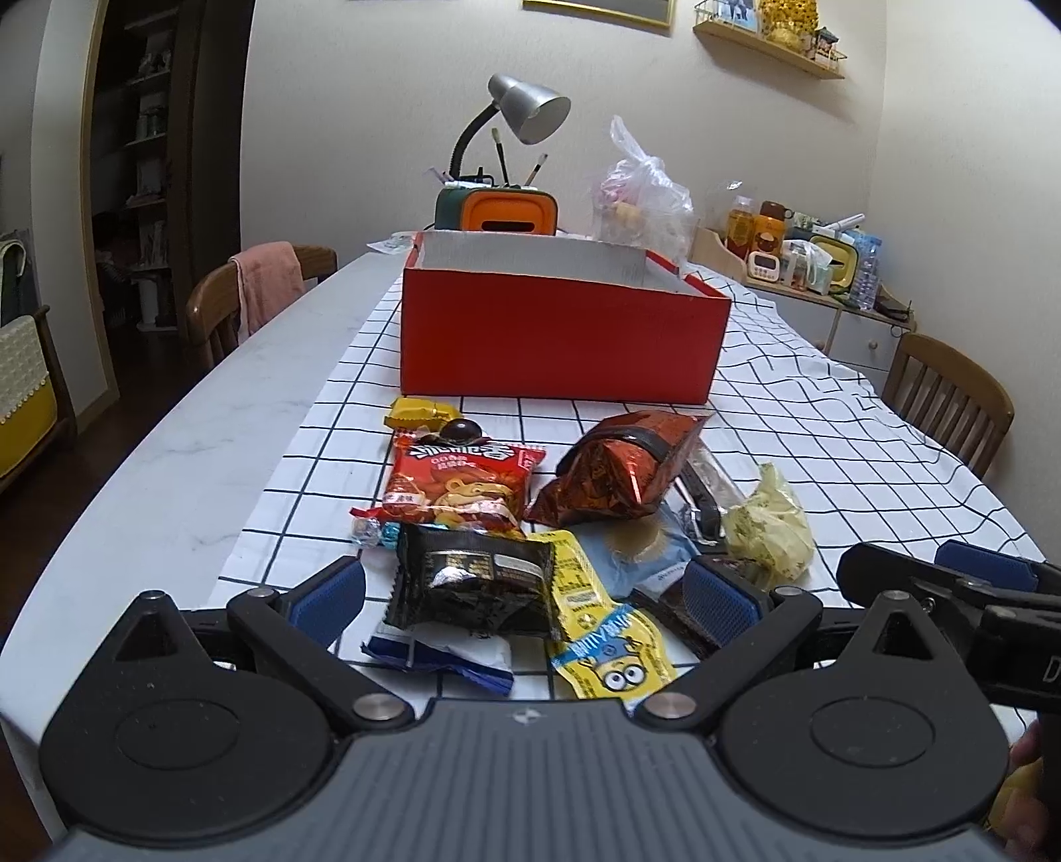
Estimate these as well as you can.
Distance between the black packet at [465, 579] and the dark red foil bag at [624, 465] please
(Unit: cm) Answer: 9.9
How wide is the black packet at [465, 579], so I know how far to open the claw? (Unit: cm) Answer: 4.1
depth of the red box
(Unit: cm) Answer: 37.4
